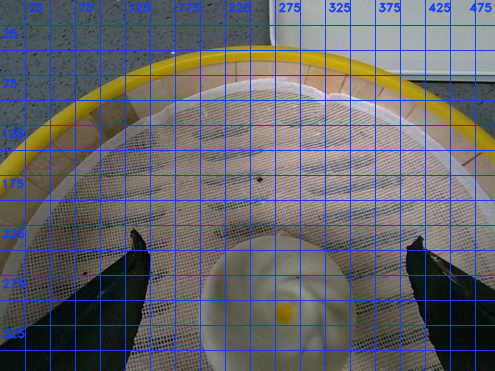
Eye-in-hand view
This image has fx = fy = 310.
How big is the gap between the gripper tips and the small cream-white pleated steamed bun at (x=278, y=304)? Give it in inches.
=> 0.6 inches
